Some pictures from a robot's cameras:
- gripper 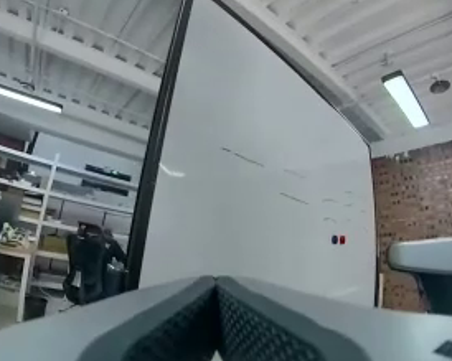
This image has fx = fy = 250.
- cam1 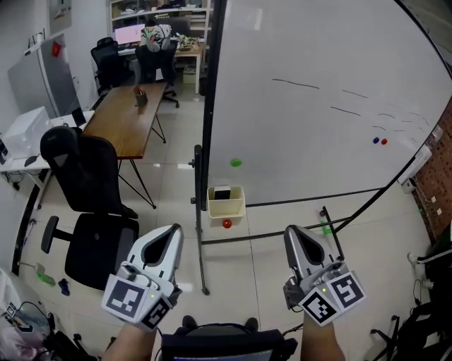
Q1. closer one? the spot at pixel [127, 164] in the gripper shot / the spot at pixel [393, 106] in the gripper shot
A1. Closer: the spot at pixel [393, 106] in the gripper shot

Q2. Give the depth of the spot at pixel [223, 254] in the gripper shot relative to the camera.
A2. It's about 1.5 ft away.

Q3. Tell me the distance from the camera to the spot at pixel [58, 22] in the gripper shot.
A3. Roughly 6.7 ft.

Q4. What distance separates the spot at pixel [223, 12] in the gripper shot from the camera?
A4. About 1.8 ft from the camera.

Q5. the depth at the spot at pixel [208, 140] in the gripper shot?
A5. The camera is 1.5 ft from the spot at pixel [208, 140] in the gripper shot.

